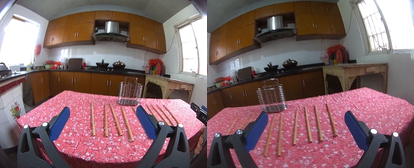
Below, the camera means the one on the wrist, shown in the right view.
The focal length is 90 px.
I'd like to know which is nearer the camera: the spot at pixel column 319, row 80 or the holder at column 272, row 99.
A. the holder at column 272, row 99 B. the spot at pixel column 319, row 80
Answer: A.
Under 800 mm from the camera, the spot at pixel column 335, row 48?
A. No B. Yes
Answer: A.
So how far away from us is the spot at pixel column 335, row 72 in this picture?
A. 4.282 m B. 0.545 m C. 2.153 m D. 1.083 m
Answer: D.
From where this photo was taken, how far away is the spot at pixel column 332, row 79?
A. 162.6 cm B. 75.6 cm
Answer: A.
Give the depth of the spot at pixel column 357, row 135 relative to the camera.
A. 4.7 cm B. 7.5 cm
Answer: B.
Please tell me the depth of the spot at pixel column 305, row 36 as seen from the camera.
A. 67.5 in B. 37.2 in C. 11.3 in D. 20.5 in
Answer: A.
